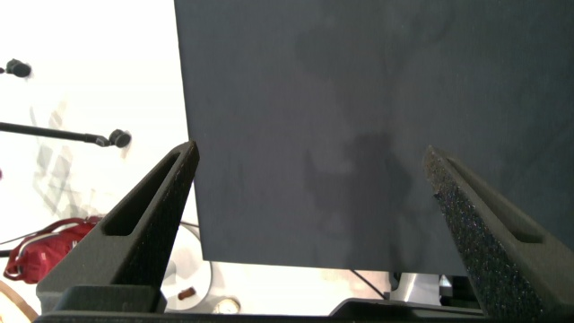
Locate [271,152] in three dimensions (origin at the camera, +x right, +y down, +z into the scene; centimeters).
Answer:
(-2.1, -1.2, 40.2)

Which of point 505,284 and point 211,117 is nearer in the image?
point 505,284

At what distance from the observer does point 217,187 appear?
0.431 meters

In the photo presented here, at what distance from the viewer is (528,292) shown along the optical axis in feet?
0.224

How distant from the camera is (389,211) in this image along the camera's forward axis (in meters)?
0.371

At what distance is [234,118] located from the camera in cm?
41.0

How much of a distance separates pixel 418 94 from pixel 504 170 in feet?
0.426

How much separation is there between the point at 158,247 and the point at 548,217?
16.21 inches

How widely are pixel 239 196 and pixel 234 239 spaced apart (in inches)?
2.59

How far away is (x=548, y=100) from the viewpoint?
31.1cm

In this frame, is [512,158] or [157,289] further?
[512,158]

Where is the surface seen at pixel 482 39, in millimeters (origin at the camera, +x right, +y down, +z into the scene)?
(218, -135, 320)

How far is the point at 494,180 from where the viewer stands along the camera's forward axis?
0.335 metres

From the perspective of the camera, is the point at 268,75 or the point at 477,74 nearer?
the point at 477,74

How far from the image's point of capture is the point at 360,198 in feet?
1.242

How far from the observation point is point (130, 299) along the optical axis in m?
0.061

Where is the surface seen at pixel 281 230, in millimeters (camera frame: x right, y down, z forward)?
(-8, 98, 413)

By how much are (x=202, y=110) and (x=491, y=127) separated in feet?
1.212

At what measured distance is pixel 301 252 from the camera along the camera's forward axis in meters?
0.409

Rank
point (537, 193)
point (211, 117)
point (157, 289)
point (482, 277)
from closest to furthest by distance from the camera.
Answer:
point (157, 289), point (482, 277), point (537, 193), point (211, 117)

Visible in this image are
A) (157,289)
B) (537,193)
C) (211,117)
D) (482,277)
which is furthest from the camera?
(211,117)

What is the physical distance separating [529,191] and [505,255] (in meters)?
0.332

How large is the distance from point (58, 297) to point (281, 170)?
343 millimetres
